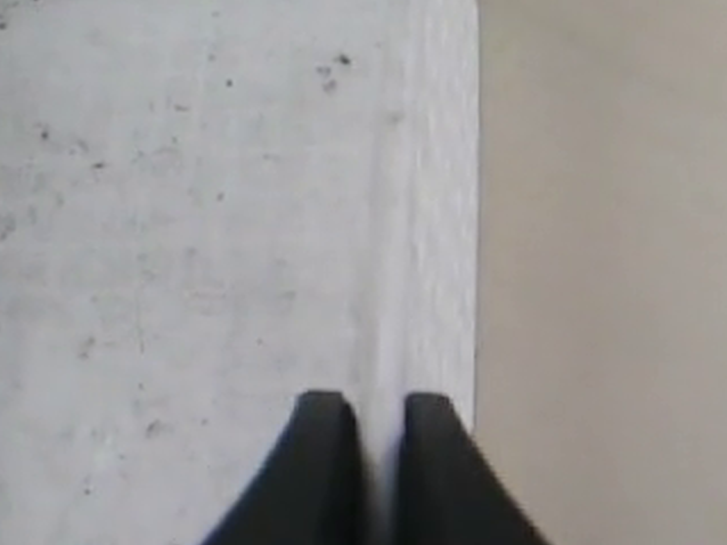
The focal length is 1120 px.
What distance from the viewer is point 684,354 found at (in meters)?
0.323

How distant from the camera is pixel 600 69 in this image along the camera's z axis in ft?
1.160

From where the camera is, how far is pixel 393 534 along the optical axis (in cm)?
10.7

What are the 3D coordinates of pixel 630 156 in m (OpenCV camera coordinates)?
(0.081, -0.036, 0.343)

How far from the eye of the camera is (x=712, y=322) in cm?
32.4

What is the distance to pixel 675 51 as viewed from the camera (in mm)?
352

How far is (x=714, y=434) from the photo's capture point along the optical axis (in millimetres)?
314

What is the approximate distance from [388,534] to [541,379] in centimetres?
22.4

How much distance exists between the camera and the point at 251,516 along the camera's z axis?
0.092 meters

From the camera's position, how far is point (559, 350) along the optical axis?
0.328 metres

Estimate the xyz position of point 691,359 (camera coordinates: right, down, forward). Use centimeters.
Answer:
(9.2, 2.4, 32.2)

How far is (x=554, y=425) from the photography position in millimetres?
322

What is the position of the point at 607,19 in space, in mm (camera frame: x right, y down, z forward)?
(78, -81, 359)
